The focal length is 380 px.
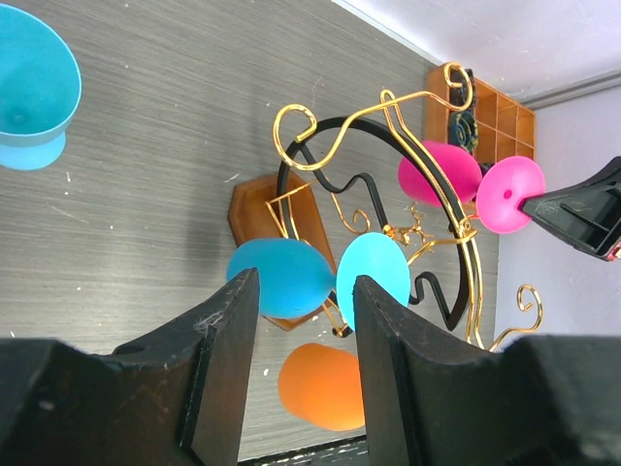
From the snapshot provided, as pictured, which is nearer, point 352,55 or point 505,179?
point 505,179

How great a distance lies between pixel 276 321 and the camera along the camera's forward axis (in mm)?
527

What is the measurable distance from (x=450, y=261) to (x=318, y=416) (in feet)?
1.689

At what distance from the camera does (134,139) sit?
43.8 cm

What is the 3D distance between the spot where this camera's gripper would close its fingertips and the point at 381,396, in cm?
6.5

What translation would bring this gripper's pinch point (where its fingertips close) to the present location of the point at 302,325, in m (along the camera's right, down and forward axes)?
(-0.010, 0.118, 0.414)

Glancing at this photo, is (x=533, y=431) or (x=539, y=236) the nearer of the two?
(x=533, y=431)

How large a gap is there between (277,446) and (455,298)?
0.457 m

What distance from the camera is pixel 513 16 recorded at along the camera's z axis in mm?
652

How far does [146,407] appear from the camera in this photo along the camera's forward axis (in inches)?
2.13

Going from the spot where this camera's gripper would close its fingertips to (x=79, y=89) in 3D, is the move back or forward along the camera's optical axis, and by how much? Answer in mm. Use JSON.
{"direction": "forward", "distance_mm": 117}

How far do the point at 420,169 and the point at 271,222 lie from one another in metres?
0.247

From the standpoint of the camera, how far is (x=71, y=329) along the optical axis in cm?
39.8

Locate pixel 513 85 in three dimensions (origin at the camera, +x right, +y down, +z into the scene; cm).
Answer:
(47.0, -34.3, 86.8)

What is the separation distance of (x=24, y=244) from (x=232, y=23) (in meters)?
0.373

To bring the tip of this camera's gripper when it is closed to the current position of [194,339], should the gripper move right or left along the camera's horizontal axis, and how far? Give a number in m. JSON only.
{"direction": "left", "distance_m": 0.022}

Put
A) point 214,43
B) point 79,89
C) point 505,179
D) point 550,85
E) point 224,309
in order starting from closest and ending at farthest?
point 224,309 < point 79,89 < point 505,179 < point 214,43 < point 550,85

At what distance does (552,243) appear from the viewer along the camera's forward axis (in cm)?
84.6

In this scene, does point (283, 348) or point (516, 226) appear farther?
point (283, 348)

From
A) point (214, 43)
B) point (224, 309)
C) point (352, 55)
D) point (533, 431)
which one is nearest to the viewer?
point (533, 431)

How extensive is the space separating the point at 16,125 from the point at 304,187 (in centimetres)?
32.6

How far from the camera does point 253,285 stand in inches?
5.31

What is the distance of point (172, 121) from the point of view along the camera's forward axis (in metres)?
0.463

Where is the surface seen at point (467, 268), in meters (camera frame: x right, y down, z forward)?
(0.133, 0.029, 0.320)

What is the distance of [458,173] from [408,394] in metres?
0.397

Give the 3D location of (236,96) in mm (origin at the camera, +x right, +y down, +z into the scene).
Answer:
(-101, -187, 514)

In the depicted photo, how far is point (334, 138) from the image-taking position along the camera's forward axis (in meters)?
0.610
